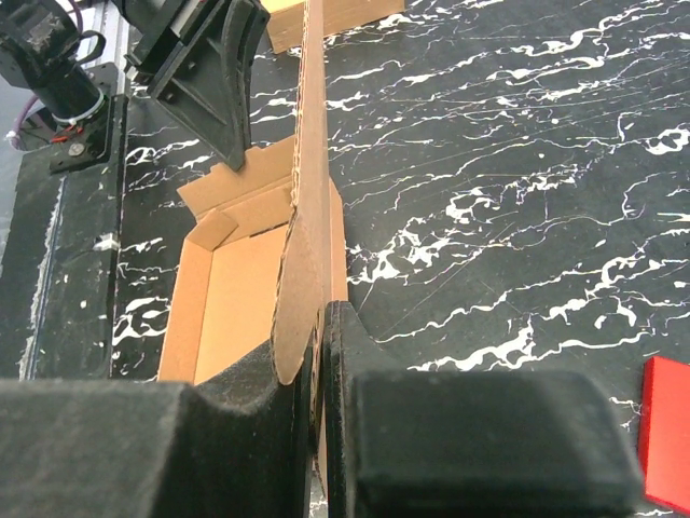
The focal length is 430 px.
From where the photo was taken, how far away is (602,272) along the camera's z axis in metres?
0.32

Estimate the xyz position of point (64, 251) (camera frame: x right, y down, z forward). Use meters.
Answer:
(-0.284, -0.011, 0.423)

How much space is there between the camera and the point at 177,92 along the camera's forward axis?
320 mm

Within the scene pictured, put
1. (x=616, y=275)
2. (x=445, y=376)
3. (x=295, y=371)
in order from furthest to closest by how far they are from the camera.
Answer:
1. (x=616, y=275)
2. (x=295, y=371)
3. (x=445, y=376)

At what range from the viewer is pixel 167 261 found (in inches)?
15.55

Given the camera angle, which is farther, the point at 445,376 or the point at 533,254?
the point at 533,254

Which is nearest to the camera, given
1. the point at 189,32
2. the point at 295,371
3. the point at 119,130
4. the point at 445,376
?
the point at 445,376

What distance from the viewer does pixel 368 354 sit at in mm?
94

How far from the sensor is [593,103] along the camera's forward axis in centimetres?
41.5

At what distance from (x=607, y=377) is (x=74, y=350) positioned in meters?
0.42

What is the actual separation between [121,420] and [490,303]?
320 millimetres

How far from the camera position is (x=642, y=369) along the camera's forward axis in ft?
0.93

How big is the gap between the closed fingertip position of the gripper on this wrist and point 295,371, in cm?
5.3

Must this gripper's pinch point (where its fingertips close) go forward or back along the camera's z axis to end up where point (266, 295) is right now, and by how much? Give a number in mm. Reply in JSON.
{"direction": "forward", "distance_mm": 172}

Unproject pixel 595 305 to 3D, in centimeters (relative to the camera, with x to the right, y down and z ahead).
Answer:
(18.5, 3.2, 31.1)

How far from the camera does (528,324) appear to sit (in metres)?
0.31

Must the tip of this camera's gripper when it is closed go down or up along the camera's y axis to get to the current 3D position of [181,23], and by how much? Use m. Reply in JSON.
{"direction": "up", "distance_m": 0.180}

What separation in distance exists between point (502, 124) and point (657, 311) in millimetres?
219

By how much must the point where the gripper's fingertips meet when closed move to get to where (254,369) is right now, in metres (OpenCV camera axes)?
(-0.010, 0.005, -0.063)

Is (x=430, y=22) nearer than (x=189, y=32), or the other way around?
(x=189, y=32)

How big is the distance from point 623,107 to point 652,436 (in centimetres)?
31.1

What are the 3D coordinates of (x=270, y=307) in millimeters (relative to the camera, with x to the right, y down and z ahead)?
(-56, 33, 314)

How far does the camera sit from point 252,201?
1.173ft

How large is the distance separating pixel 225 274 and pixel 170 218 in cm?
11.6

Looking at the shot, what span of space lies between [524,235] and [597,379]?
0.403 ft

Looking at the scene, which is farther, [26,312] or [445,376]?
[26,312]

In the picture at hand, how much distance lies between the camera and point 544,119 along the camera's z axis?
41.3cm
